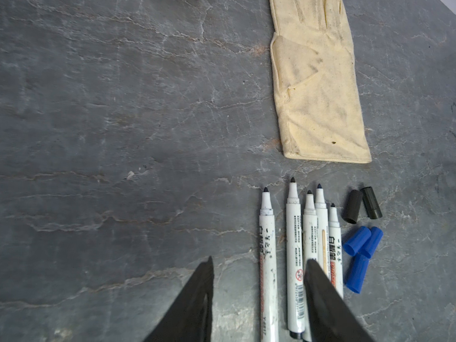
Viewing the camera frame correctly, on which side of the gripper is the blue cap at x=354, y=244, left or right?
right

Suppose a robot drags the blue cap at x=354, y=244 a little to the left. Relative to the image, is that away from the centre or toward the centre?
toward the centre

